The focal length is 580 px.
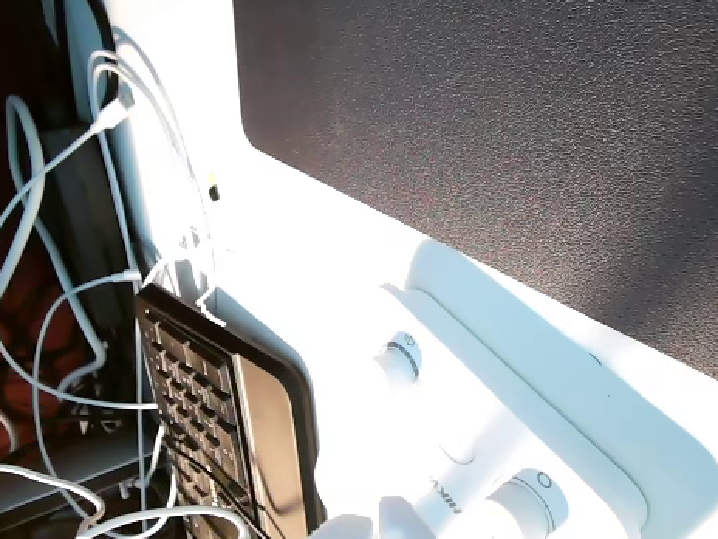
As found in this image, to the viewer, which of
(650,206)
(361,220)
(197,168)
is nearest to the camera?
(650,206)

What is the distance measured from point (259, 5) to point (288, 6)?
14 millimetres

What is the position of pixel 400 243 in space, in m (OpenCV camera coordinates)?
(0.010, -0.006, 0.140)

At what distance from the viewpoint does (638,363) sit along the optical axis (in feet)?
0.326

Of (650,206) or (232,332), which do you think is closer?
(650,206)

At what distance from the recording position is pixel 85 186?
12.17 inches

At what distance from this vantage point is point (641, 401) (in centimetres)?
10.1

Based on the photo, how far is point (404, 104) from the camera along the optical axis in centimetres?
12.0

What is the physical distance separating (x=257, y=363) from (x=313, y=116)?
4.00 inches

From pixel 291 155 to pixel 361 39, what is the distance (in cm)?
4.6

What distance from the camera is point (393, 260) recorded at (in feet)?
0.474

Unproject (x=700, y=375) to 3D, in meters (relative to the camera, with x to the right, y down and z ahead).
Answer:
(0.052, 0.016, 0.091)

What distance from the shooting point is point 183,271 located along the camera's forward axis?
10.65 inches

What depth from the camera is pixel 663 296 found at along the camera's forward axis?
88 mm

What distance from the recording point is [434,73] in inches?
4.39

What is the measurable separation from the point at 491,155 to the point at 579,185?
0.058 feet

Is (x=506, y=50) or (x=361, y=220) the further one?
(x=361, y=220)

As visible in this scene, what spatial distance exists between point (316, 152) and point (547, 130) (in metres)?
0.071

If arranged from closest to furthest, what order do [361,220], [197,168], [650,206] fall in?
[650,206] → [361,220] → [197,168]

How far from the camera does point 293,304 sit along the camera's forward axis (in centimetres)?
19.6

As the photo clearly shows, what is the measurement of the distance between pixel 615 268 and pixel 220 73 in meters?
0.136

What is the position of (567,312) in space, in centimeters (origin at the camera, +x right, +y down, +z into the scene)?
(3.8, 0.8, 10.8)

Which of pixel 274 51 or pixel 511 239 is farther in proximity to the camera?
pixel 274 51
